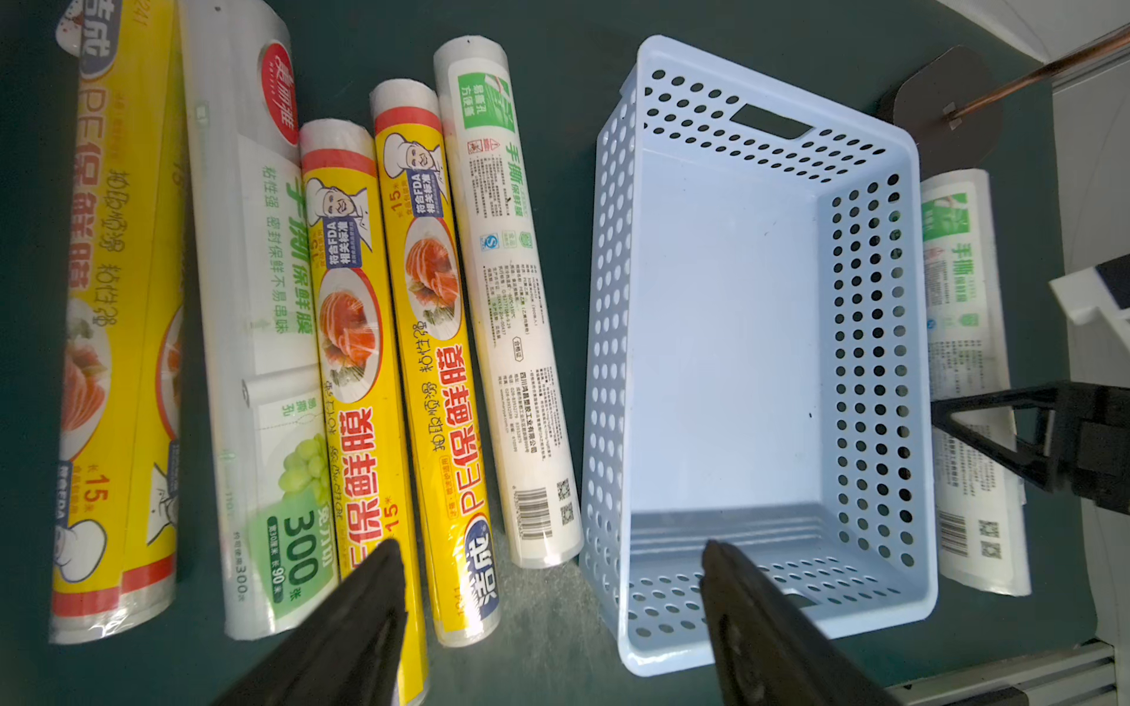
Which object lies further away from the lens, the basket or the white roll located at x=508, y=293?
The basket.
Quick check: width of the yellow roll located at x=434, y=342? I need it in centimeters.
3.8cm.
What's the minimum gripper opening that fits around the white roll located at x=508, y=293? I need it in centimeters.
4.4cm.
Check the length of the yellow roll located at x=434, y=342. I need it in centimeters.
30.2cm.
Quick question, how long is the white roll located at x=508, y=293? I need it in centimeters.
29.6cm.
